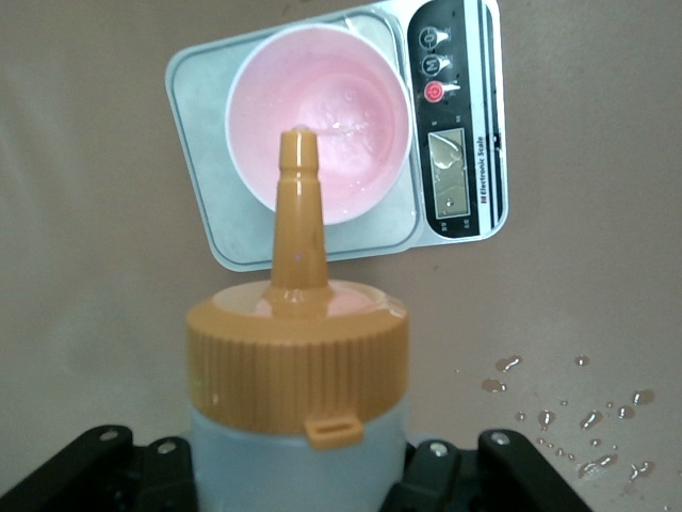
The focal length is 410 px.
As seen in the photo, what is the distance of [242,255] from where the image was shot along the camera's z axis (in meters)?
0.282

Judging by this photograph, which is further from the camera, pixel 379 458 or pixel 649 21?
pixel 649 21

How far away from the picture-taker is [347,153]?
0.237 metres

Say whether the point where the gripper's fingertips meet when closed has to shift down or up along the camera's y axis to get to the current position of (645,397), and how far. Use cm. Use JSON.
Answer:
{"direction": "down", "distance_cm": 4.6}

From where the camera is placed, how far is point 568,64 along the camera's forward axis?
0.811 ft

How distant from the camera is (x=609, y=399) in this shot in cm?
31.5

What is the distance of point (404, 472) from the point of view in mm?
107

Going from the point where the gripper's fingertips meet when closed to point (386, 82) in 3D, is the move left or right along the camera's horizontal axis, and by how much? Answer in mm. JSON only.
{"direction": "right", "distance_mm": 27}

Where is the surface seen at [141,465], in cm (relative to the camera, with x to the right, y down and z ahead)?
(-5.1, 5.2, 10.2)

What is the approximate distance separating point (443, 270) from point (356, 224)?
0.082 meters

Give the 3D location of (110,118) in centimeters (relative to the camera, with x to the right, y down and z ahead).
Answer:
(-17.2, -10.2, 30.1)

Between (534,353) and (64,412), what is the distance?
442 millimetres

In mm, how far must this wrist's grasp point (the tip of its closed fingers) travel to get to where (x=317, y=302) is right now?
54

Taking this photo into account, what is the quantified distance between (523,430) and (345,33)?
1.066 feet

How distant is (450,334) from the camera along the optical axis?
0.317 m

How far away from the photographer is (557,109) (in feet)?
0.840

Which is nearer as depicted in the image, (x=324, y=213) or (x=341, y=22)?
(x=324, y=213)

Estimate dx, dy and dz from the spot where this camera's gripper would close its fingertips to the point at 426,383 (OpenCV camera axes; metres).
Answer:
(0.078, 0.042, 0.171)

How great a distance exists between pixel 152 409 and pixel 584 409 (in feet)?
1.239

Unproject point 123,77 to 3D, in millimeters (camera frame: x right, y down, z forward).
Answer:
(-156, -128, 289)

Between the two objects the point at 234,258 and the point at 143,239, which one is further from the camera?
the point at 143,239

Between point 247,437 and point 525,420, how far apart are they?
311mm

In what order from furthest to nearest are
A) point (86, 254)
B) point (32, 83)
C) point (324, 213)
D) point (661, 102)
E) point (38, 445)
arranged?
1. point (38, 445)
2. point (86, 254)
3. point (32, 83)
4. point (661, 102)
5. point (324, 213)

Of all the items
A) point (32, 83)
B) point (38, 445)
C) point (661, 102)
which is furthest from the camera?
point (38, 445)

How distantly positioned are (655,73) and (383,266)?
20.4 centimetres

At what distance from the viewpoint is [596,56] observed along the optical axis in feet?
0.799

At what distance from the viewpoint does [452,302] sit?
309mm
